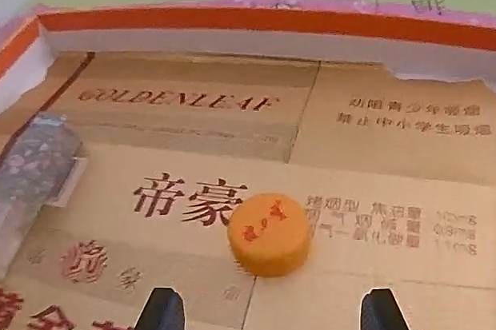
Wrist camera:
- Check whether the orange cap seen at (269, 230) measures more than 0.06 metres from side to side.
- No
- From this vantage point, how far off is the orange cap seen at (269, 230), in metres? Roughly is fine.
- I'd say 0.17 metres.
